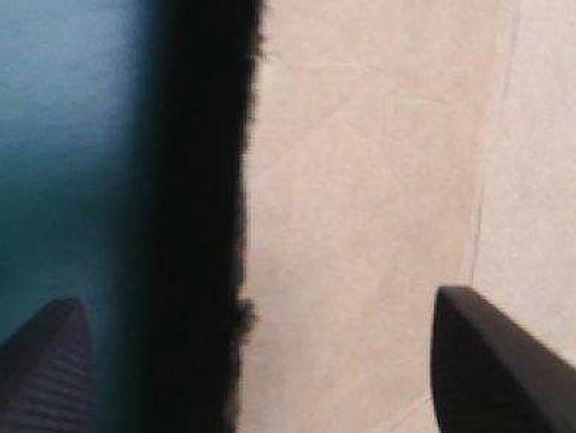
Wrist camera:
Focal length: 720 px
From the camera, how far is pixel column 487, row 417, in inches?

The camera is 3.9 inches from pixel column 487, row 417.

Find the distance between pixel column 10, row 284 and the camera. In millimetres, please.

It's 157 millimetres away.

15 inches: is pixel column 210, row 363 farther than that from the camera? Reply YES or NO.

NO

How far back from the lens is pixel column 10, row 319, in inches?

About 6.3 inches.

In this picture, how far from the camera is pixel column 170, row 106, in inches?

6.6 inches.

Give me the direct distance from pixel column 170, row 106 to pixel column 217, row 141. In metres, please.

Straight line: 0.015 metres.

